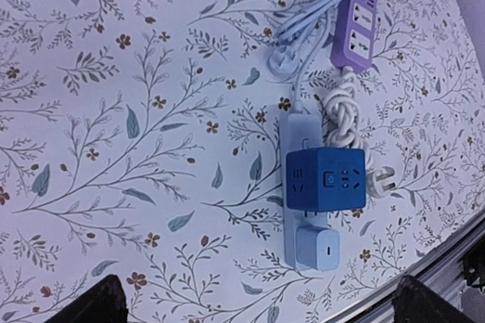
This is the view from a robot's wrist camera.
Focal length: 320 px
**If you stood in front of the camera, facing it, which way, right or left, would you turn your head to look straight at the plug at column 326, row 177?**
left

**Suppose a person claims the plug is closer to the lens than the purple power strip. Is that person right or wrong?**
right

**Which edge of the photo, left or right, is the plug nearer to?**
right

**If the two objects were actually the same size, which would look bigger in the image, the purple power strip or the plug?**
the plug

